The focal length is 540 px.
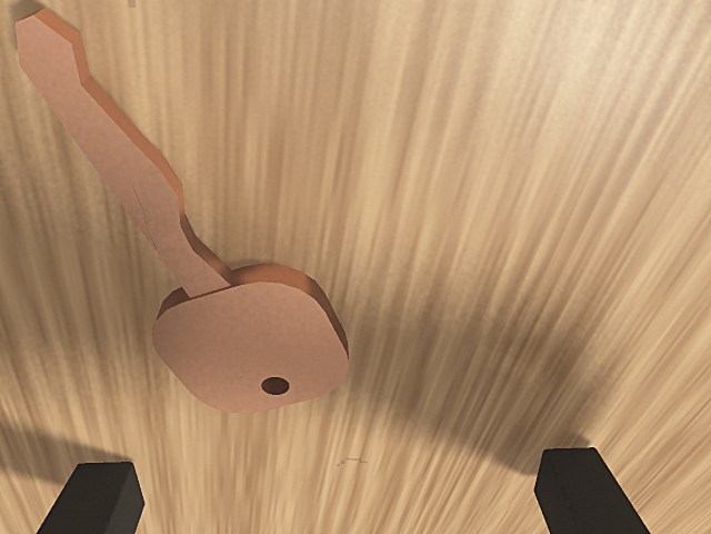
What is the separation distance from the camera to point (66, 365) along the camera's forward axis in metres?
0.077

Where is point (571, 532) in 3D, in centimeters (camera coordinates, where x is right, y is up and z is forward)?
(3.3, -4.1, 8.4)

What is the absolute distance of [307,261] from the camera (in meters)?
0.068

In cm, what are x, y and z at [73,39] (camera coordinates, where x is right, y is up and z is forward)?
(-2.5, 2.0, 4.8)

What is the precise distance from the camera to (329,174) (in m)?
0.060

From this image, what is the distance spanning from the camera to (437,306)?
0.073 meters

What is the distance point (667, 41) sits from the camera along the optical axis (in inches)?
2.07

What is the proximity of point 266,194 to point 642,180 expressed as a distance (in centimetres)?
4.3

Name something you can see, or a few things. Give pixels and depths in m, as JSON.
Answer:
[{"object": "key", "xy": [216, 302], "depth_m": 0.066}]

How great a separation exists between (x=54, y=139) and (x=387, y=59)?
0.035m

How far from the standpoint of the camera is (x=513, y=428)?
92 millimetres

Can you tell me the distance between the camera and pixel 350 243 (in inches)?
2.60

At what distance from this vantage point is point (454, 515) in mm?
111
